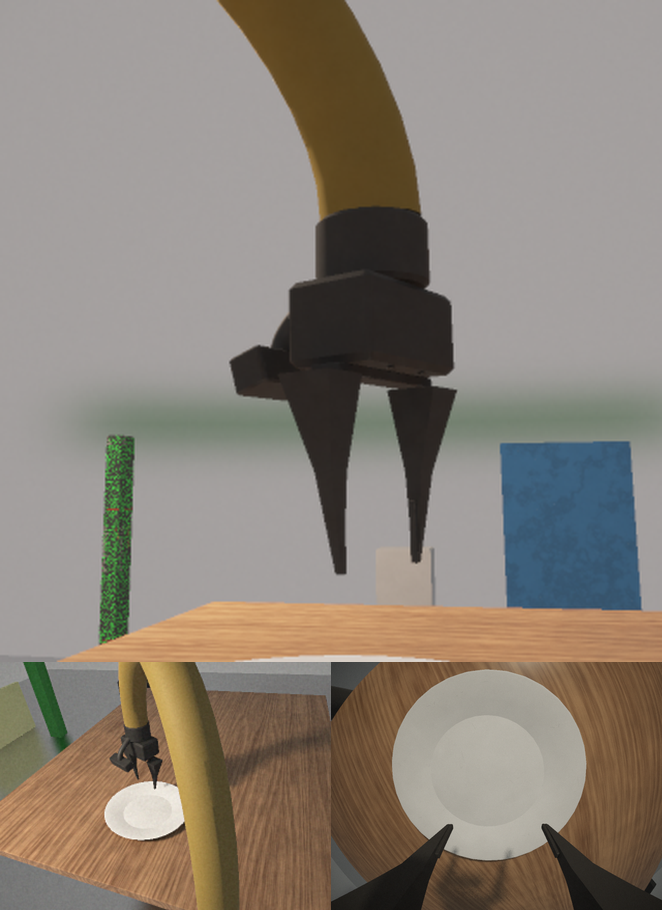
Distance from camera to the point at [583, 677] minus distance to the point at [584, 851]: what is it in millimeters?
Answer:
I'd say -89 mm.
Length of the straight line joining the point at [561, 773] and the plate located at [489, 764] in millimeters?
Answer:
Close to 93 mm.
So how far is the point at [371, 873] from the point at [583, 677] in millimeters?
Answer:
About 667 mm, straight-line.
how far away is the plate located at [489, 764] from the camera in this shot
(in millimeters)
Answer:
I'd say 183 mm.
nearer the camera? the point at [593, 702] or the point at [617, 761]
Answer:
The point at [593, 702] is in front.
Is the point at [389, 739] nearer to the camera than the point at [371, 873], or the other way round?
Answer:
That would be the point at [389, 739].
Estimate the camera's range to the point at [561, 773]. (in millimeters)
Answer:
Looks like 179 mm.
